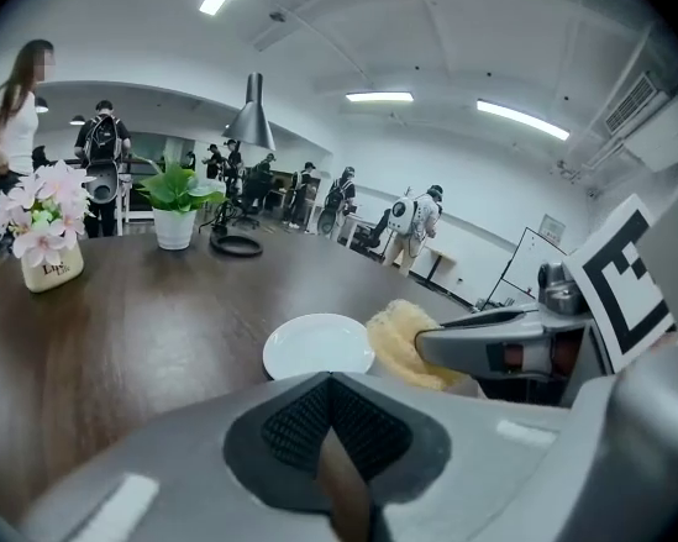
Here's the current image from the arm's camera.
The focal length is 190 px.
Prompt: Quick one: depth of pixel (x=488, y=295)?
A. 1.8 m B. 3.0 m
Response: B

Prompt: dist the plate at (x=316, y=346) to pixel (x=209, y=154)?
A. 5.1 m B. 15.4 m C. 8.9 m
Response: A

Prompt: Which is at less depth: the plate at (x=316, y=346) or pixel (x=209, y=154)?
A. the plate at (x=316, y=346) B. pixel (x=209, y=154)
Response: A

Prompt: Nearer to camera: pixel (x=469, y=253), or pixel (x=330, y=279)?
A. pixel (x=469, y=253) B. pixel (x=330, y=279)
Response: B

